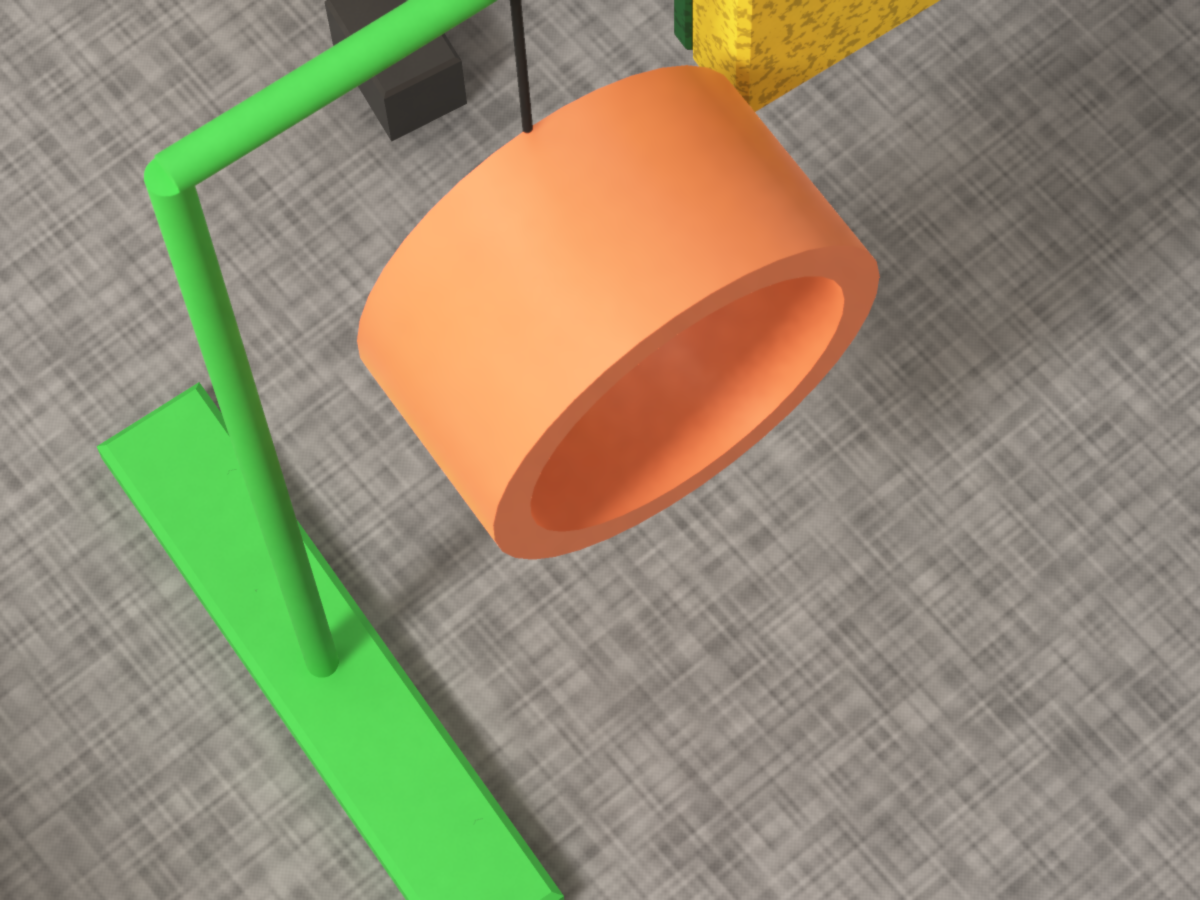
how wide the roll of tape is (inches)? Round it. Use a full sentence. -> For the roll of tape, the width is 4 in.
